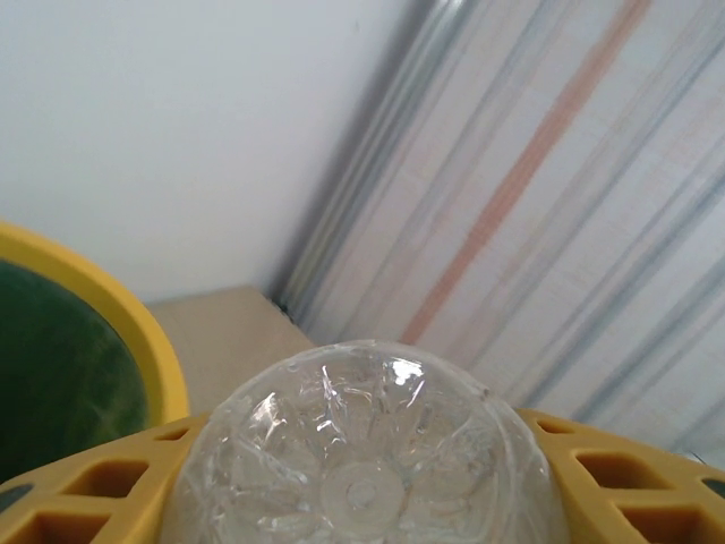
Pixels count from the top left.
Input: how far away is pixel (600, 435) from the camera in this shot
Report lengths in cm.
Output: Approximately 7.6 cm
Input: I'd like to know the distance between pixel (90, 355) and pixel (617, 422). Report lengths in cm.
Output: Approximately 70.8 cm
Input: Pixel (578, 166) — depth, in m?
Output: Approximately 0.657 m
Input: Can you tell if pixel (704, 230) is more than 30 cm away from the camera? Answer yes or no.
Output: Yes
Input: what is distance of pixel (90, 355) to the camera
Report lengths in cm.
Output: Approximately 27.0 cm
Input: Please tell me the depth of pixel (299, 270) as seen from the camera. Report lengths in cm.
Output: Approximately 94.5 cm
